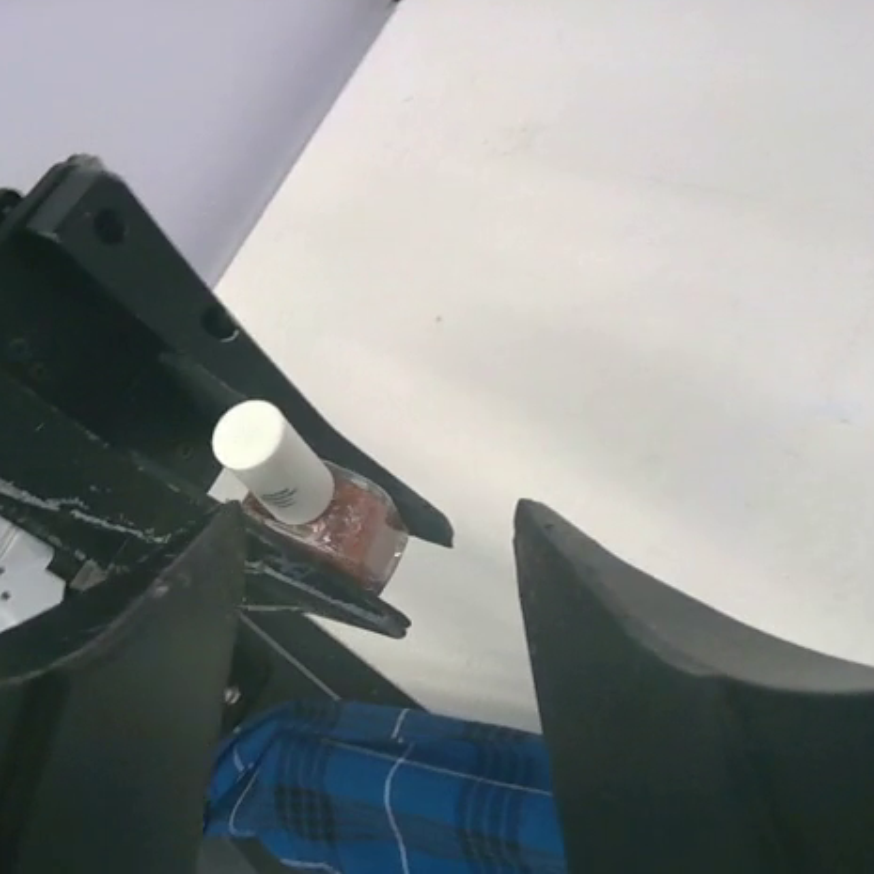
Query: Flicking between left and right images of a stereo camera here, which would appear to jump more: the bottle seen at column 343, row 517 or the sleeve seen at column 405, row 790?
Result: the bottle
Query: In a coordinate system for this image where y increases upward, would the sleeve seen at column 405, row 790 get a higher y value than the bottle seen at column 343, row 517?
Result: no
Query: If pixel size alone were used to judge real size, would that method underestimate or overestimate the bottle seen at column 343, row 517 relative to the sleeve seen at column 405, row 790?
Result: overestimate
